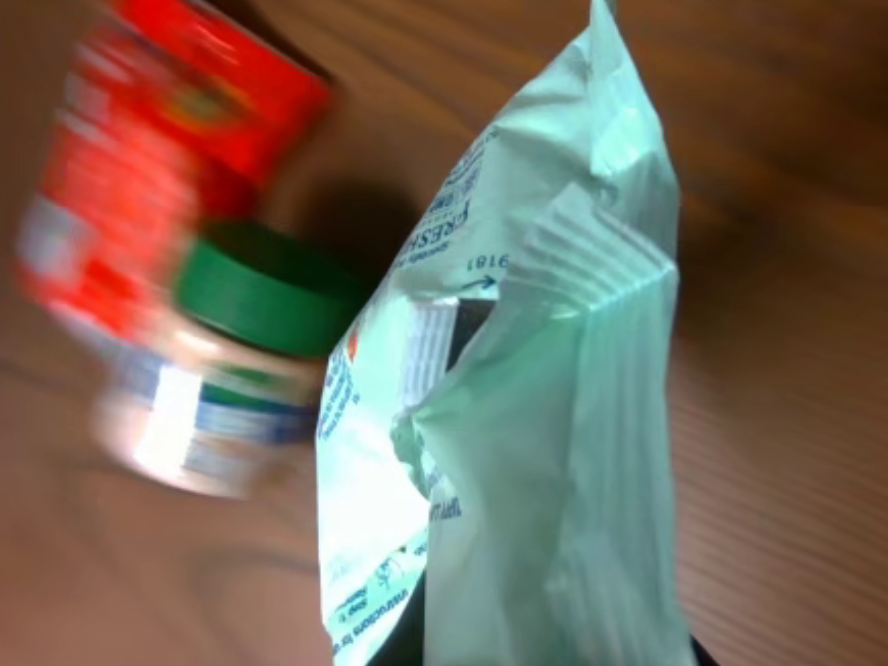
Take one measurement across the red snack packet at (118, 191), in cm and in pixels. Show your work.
True span: about 14.6 cm
Endpoints: (47, 303), (228, 19)
Apparent span = sqrt((228 - 47)^2 + (303 - 19)^2) = 337 px
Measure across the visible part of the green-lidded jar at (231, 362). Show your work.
True span: about 9.5 cm
Endpoints: (179, 485), (284, 237)
Apparent span = sqrt((284 - 179)^2 + (485 - 237)^2) = 269 px
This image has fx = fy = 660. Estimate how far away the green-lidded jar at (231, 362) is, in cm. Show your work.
Depth = focal length * true span / apparent span = 660 * 9.5 / 269 = 23.3 cm
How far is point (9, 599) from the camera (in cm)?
34.3
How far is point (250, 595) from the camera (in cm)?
28.7
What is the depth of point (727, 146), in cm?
21.5
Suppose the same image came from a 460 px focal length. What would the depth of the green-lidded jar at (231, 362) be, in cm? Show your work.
Depth = focal length * true span / apparent span = 460 * 9.5 / 269 = 16.2 cm
